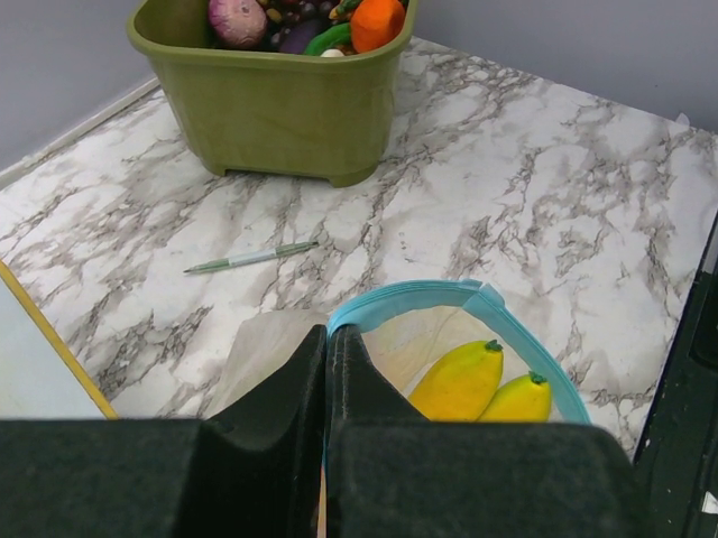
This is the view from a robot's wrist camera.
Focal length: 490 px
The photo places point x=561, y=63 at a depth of 72.3 centimeters.
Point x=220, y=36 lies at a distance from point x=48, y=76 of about 22.0 centimeters.
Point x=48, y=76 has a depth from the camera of 60.3 centimeters.
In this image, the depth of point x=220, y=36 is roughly 61.4 centimeters.
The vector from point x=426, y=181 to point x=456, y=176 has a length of 3.6 centimeters.
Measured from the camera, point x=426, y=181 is 57.1 centimeters away.
